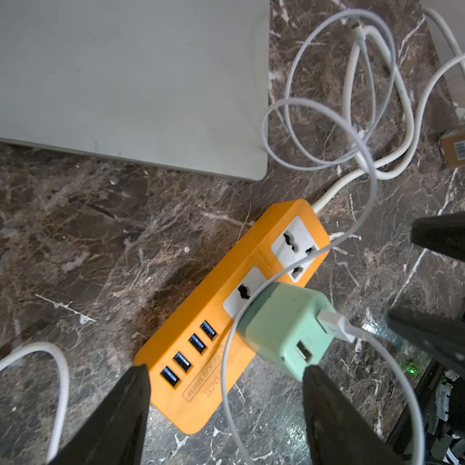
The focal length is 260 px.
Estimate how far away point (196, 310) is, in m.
0.16
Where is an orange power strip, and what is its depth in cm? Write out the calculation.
Location: (181, 354)
Endpoints: (157, 408), (307, 202)
Span in pixels = sqrt((307 - 157)^2 + (408 - 202)^2) = 255 px
Physical span: about 15.7 cm
Depth = focal length * physical span / span in pixels = 260 * 15.7 / 255 = 16.0 cm
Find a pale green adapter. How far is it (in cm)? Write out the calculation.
Location: (282, 331)
Endpoints: (253, 301), (328, 347)
Span in pixels = sqrt((328 - 253)^2 + (347 - 301)^2) = 88 px
Physical span: about 4.8 cm
Depth = focal length * physical span / span in pixels = 260 * 4.8 / 88 = 14.2 cm
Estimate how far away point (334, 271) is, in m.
0.25
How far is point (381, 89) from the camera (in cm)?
29.0
